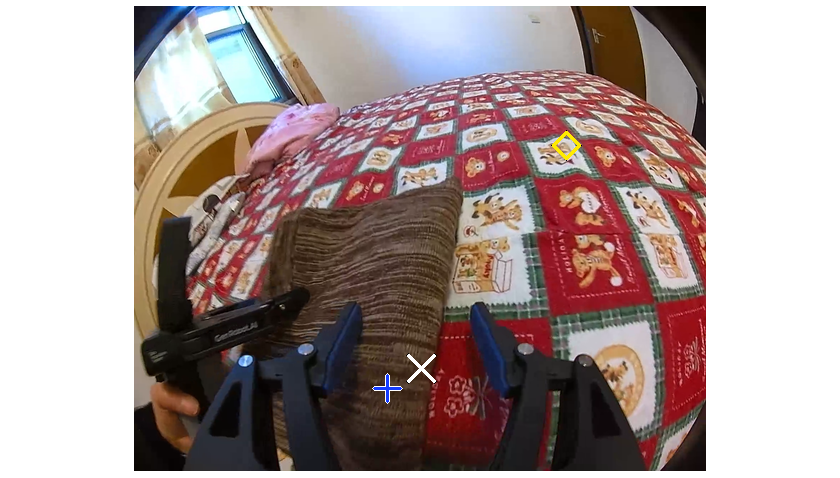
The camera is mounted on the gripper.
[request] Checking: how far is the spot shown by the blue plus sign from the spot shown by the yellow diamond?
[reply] Around 12.9 inches
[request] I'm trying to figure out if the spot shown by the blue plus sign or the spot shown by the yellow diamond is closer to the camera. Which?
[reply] The spot shown by the blue plus sign
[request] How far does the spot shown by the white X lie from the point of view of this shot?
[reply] Around 4.0 inches
